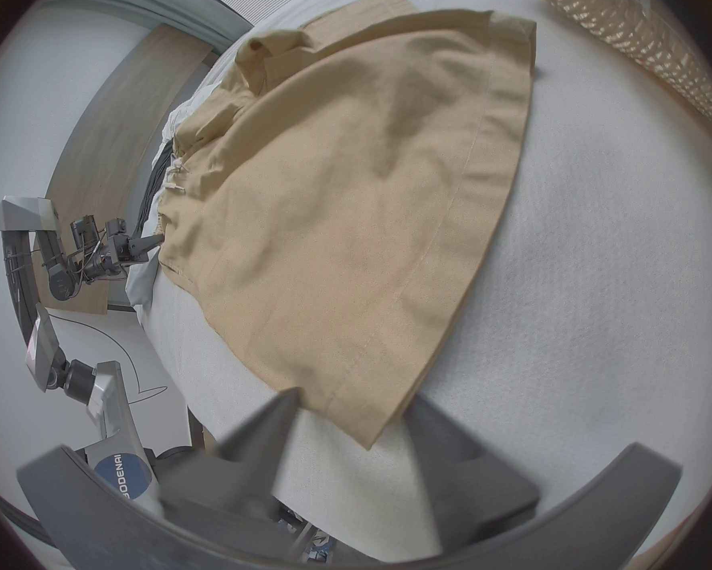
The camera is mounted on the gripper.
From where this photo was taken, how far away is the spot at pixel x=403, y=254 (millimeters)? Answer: Around 84 mm
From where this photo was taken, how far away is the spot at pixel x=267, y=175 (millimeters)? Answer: Around 125 mm
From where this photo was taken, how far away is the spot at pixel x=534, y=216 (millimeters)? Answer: Around 59 mm
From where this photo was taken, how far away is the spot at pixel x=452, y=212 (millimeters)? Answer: Around 75 mm
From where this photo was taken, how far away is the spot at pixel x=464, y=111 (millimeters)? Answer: Around 74 mm
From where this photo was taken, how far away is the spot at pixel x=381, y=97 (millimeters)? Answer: Around 82 mm
